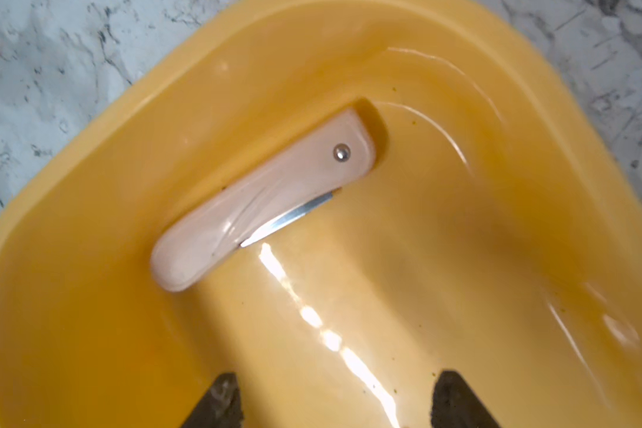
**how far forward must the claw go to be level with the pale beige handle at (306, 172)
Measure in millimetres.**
about 61 mm

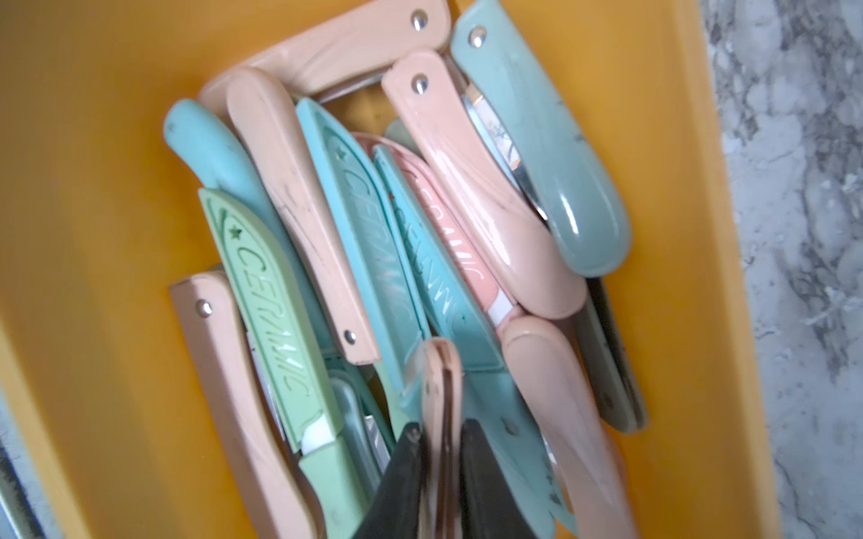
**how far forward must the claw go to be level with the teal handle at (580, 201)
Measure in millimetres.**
about 29 mm

